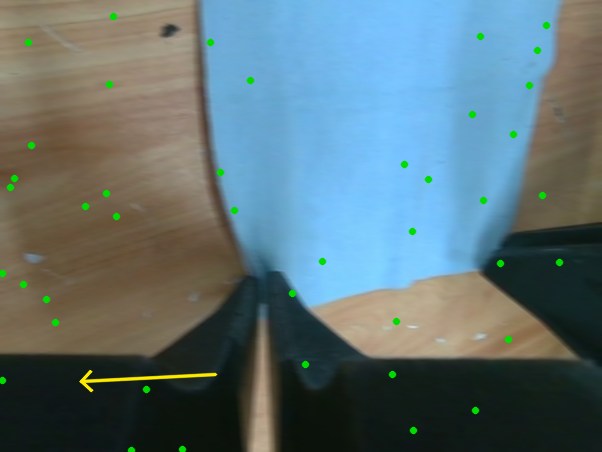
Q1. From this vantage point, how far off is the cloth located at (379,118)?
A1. around 15.5 centimetres

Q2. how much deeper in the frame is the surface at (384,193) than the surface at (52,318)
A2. around 4.3 centimetres

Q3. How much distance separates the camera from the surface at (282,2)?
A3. around 12.6 centimetres

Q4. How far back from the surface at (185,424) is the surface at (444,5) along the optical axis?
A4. around 10.5 centimetres

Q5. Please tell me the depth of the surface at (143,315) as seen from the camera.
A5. around 13.7 centimetres

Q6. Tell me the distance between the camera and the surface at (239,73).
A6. around 12.7 centimetres

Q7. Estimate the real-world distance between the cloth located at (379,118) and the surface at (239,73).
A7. around 5.1 centimetres

